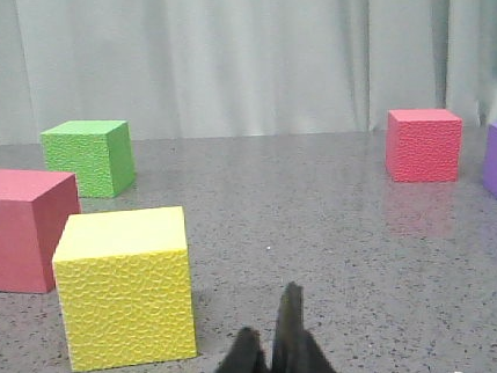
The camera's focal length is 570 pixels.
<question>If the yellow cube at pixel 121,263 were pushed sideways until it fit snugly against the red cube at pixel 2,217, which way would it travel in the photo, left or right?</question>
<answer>Left</answer>
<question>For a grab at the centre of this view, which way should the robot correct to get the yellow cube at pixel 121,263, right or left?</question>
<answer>Left</answer>
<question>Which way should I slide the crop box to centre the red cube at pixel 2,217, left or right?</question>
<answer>Left</answer>
